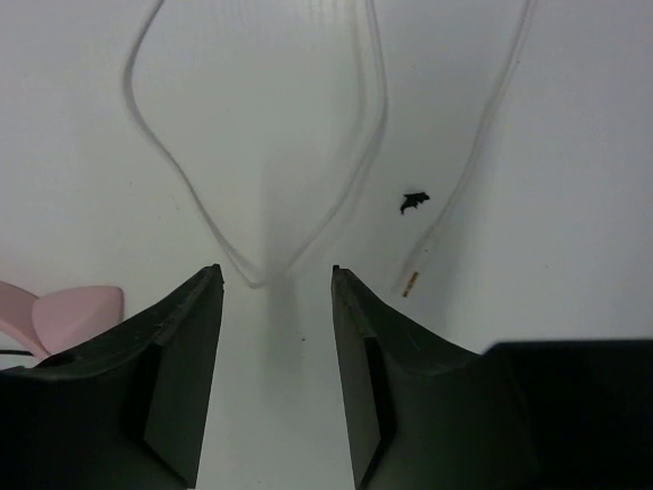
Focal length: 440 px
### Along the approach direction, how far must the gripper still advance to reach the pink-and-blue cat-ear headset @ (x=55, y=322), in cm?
3.1 cm more.

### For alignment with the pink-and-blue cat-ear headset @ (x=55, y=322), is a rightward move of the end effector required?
no

